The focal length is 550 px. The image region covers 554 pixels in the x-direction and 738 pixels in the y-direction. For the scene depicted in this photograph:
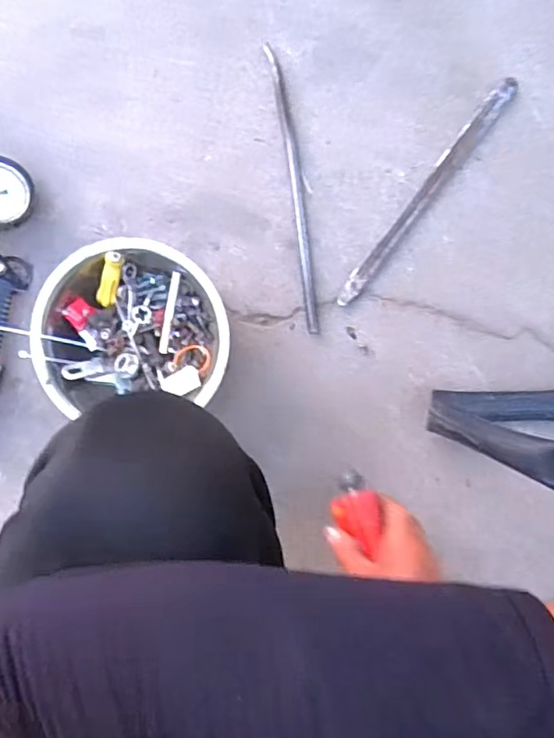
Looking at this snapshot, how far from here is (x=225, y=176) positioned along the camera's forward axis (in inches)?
22.92

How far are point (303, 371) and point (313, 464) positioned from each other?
10.1cm

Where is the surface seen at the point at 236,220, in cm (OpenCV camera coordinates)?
(-4.4, -16.0, 58.6)

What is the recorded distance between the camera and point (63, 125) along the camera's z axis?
0.589 metres

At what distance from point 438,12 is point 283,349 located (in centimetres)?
38.3

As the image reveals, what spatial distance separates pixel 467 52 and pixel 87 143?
0.411 m

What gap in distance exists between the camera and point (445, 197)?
1.866 feet

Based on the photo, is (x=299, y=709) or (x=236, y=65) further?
(x=236, y=65)

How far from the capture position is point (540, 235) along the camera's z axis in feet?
1.880

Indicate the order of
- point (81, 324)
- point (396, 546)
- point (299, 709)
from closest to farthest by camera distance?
point (299, 709) → point (396, 546) → point (81, 324)

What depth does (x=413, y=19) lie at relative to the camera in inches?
22.29

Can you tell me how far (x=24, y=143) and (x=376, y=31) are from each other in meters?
0.393

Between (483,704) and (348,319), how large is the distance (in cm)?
43.5

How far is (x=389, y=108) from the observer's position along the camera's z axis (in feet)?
1.877

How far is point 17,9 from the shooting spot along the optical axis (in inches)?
22.83

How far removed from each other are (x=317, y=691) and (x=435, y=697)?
38mm

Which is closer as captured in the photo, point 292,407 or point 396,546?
point 396,546

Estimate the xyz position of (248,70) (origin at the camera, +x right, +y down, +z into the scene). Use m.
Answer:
(-0.030, -0.314, 0.573)

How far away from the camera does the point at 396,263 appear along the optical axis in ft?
1.889

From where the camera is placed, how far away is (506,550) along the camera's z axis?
0.578 metres

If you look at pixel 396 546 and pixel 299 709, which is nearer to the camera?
pixel 299 709

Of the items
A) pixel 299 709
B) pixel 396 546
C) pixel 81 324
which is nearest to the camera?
pixel 299 709

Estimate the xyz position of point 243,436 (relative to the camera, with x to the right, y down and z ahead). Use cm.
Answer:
(-3.6, 7.4, 59.5)
